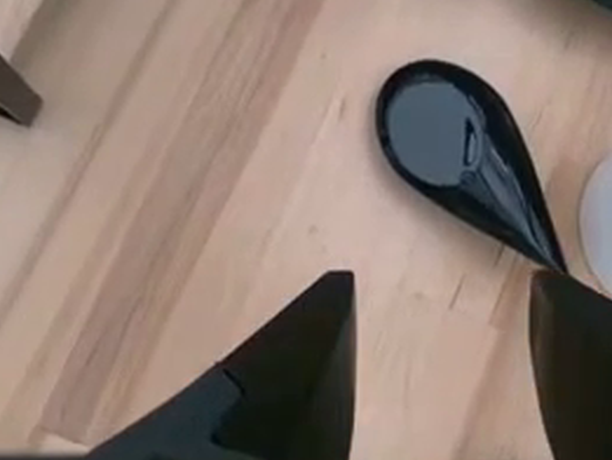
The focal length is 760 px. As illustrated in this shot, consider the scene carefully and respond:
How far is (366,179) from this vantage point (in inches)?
11.20

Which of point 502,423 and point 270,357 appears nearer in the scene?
point 270,357

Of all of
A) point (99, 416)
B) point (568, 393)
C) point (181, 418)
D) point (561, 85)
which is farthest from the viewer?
point (561, 85)

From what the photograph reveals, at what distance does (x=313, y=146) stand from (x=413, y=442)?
0.114m

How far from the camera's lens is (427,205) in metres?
0.287

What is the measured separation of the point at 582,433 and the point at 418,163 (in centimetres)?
19.9

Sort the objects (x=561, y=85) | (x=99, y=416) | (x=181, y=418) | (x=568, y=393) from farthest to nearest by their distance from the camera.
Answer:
(x=561, y=85), (x=99, y=416), (x=568, y=393), (x=181, y=418)

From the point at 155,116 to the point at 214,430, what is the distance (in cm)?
22.5

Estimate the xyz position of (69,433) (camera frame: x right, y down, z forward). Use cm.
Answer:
(-7.8, 6.7, 26.6)

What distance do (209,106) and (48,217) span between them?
0.068m

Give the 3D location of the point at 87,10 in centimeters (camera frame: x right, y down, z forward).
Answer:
(-7.8, -7.9, 27.7)

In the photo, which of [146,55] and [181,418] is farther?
[146,55]

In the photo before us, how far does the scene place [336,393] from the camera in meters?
0.085

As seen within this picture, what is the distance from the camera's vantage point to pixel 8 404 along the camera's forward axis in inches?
10.40

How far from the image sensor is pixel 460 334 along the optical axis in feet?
0.933

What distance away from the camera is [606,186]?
0.913 feet

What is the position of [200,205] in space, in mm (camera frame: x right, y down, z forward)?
(-37, -9, 277)

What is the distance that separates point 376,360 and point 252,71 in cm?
11.6

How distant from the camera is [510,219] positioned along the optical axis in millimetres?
271

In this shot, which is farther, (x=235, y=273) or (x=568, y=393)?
(x=235, y=273)

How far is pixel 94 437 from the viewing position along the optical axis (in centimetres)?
26.7

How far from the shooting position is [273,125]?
282 mm

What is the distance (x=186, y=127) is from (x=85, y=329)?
78 mm
